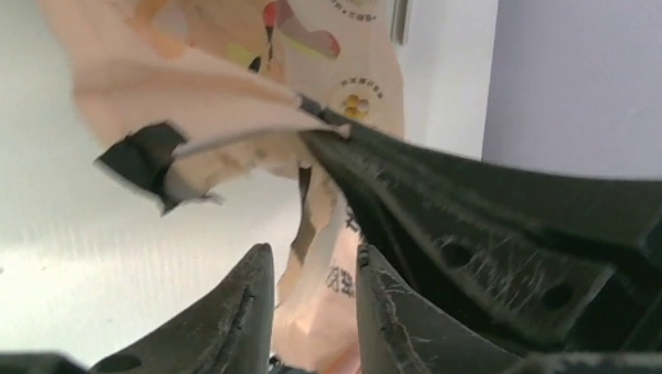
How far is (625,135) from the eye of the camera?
686 millimetres

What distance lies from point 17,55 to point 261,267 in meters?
0.148

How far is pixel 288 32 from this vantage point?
27.5 cm

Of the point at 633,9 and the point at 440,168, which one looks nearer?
the point at 440,168

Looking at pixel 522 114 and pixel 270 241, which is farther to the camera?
pixel 522 114

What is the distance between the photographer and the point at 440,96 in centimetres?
56.9

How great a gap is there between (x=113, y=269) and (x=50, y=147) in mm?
68

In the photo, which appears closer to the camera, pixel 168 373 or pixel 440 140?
pixel 168 373

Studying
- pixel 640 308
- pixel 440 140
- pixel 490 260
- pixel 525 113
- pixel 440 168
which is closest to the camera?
pixel 640 308

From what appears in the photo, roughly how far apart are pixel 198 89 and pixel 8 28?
99mm

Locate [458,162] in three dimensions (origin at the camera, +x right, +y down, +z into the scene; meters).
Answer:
(0.039, -0.008, 0.168)

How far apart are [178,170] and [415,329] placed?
0.251 ft

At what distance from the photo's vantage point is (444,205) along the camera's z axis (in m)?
0.162

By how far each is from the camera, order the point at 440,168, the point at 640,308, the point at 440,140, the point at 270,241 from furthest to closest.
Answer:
the point at 440,140
the point at 270,241
the point at 440,168
the point at 640,308

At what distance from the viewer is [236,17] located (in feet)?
0.784

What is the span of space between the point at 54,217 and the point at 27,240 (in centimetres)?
1.4

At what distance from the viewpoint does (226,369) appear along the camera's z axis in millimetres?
72

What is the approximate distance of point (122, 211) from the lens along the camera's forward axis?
0.259 meters

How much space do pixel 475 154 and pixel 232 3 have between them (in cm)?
52.3

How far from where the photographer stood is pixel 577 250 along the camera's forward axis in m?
0.134

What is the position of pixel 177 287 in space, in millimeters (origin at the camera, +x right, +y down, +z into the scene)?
(-84, 55, 300)

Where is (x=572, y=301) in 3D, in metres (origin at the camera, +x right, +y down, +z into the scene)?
(0.054, 0.026, 0.124)

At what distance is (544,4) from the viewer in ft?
2.277
